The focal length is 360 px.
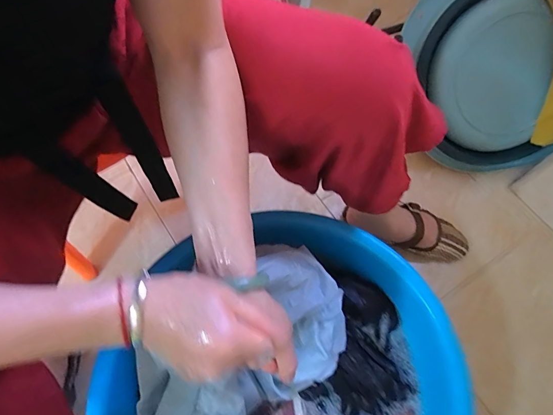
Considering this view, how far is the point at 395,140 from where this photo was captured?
35.4cm

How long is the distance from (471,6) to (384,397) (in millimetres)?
705

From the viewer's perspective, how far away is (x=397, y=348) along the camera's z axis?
568 mm

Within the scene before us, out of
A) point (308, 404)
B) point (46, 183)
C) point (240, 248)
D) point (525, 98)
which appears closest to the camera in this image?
point (240, 248)

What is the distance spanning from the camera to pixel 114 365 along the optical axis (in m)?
0.493

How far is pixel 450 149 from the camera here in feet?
2.449

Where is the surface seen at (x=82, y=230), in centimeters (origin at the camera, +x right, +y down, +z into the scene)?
(-38.3, 4.5, 71.9)

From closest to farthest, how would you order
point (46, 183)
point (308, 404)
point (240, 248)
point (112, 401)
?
1. point (240, 248)
2. point (46, 183)
3. point (112, 401)
4. point (308, 404)

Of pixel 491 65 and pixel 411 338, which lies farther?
pixel 491 65

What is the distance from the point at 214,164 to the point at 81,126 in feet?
0.544

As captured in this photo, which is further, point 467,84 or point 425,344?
point 467,84

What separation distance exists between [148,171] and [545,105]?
0.718 meters

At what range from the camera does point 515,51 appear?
2.200 ft

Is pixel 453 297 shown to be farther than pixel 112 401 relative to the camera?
Yes

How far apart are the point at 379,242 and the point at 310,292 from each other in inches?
6.38

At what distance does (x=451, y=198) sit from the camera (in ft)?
2.515

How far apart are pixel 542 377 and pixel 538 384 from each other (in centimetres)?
1.4

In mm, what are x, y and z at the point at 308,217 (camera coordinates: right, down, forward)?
(51, 17, 574)

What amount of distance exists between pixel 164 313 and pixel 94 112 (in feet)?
0.778

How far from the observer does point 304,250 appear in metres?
0.498

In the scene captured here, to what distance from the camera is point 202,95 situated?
0.312 metres

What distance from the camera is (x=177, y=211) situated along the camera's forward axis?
2.493ft

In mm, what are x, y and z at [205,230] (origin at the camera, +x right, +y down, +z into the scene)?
(-64, 21, 331)
